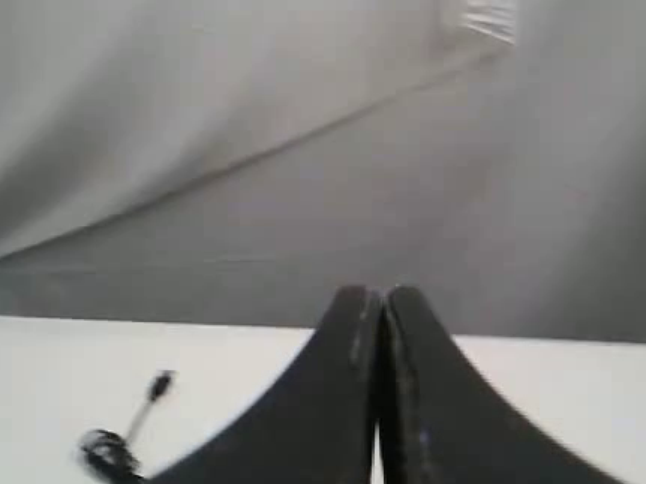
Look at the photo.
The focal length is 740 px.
In this image, the depth of the plug at (159, 387) is roughly 0.623 m.
Relative to the camera, point (171, 194) is deeper than point (346, 322) by 0.931 m.
Measured from the camera, point (26, 307) is 1.138 m away.
